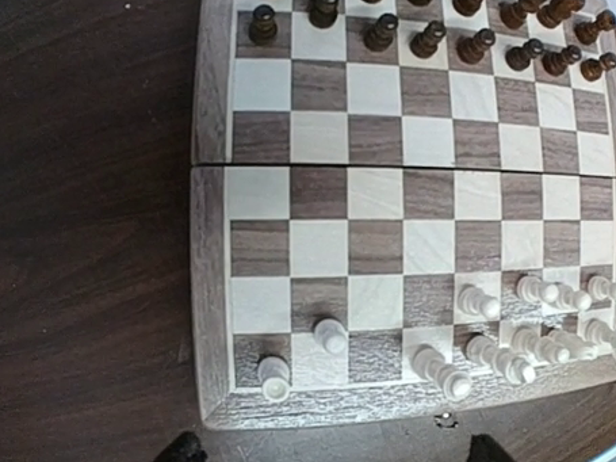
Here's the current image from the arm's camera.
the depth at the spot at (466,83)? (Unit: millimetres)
247 millimetres
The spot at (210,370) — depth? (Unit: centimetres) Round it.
23 centimetres
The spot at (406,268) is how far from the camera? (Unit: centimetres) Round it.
24 centimetres
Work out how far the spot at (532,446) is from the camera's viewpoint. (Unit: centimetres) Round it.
28 centimetres
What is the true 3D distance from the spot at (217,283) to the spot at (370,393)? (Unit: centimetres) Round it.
10 centimetres
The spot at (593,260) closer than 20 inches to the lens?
yep
